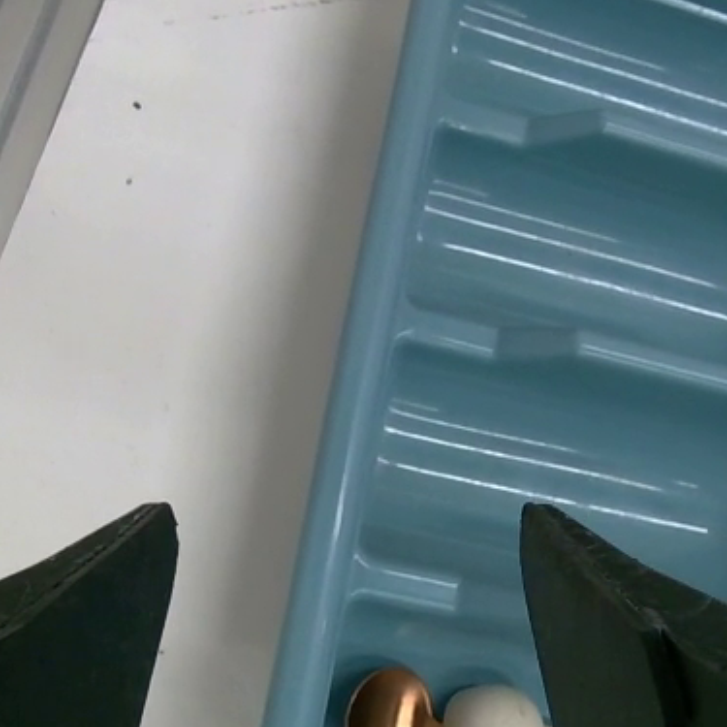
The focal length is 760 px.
Someone sees this photo directly on a screen. Which half, right or left, should they look at to find the part of the tray located at (658, 301)?
right
Want the tray located at (658, 301) farther from the image centre? Push it from which side, left or right?
left
